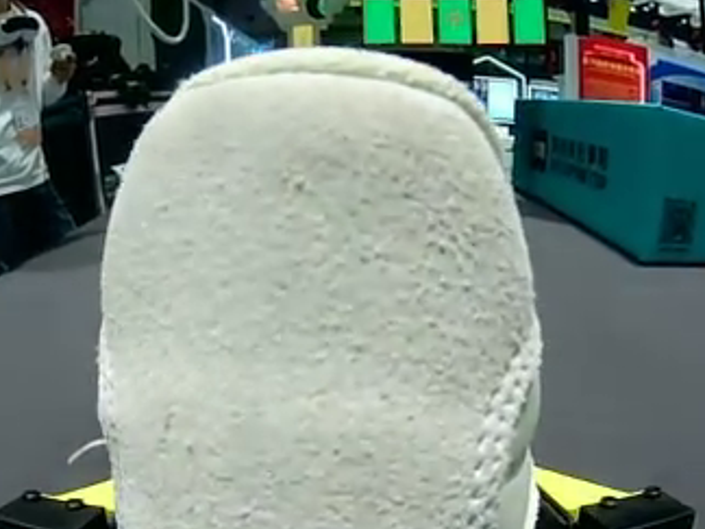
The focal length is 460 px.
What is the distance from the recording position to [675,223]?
337mm

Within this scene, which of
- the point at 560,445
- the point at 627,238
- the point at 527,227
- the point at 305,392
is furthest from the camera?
the point at 527,227

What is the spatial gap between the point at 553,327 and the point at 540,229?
0.772 feet

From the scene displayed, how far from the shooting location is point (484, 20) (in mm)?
5812

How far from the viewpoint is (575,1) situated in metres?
0.48

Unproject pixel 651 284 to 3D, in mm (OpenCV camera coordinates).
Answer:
(239, 10, 314)

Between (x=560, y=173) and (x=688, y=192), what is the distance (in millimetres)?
195

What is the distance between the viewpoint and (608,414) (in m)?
0.17

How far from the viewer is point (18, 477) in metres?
0.13

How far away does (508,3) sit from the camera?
5.77 m

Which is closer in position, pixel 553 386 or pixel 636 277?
pixel 553 386

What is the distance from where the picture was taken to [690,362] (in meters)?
0.20

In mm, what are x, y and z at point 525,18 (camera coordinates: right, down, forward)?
(2563, -3722, 5862)

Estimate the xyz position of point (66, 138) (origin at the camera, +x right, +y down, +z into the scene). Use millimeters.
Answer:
(-1258, -592, 1718)

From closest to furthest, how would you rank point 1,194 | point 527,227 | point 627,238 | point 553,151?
point 627,238, point 527,227, point 553,151, point 1,194

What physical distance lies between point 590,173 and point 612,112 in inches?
3.05

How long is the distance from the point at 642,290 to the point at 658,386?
14.0 centimetres

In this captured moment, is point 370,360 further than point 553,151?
No

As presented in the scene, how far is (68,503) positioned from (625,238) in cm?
44.6

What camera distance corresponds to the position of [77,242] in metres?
0.47

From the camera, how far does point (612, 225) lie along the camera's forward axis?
40.1 centimetres

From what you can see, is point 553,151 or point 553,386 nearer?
point 553,386

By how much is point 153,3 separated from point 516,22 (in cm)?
492.2
